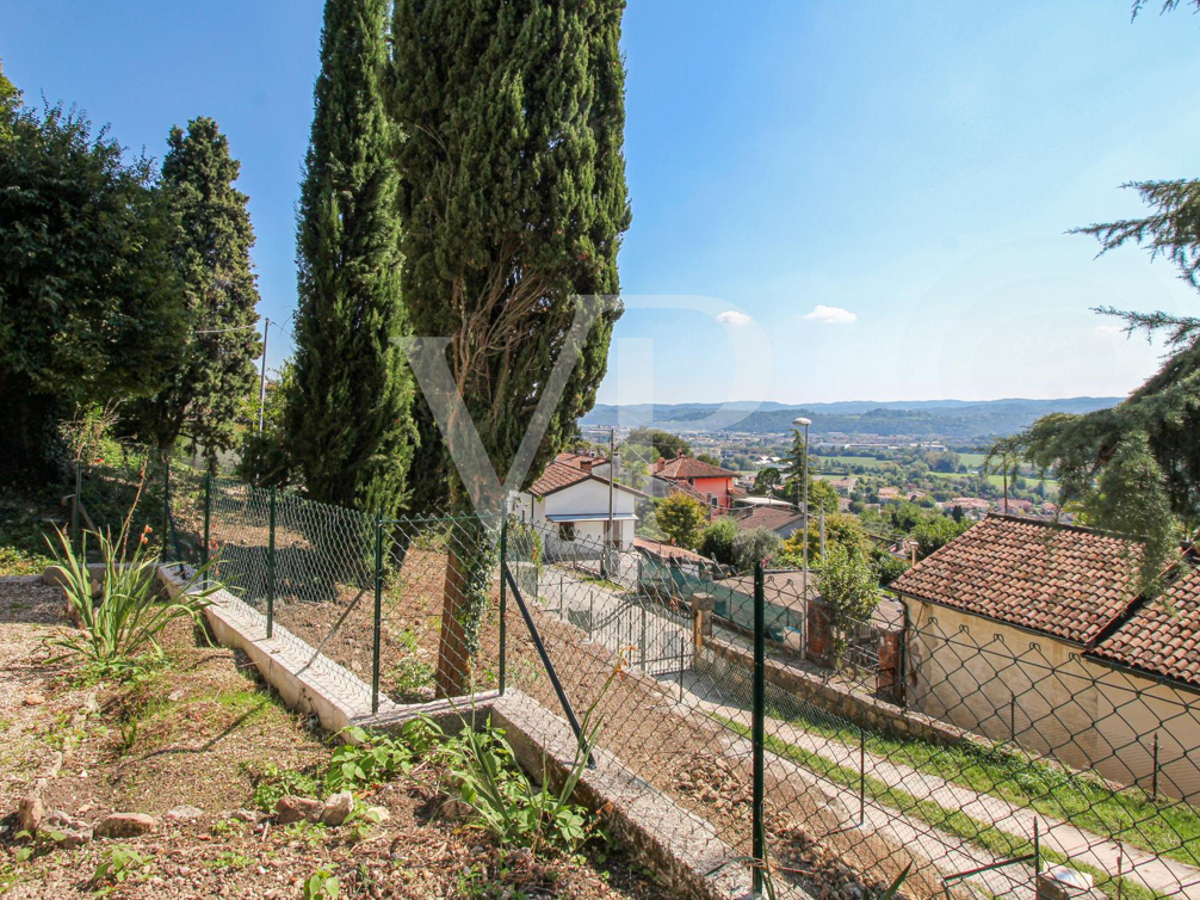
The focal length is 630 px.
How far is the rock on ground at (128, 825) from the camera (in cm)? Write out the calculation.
Edges: (95, 825), (155, 825)
True size: about 23.8 cm
Size in pixels = 155 - 95 = 60 px
Depth = focal length * true size / size in pixels = 630 * 23.8 / 60 = 249.9 cm
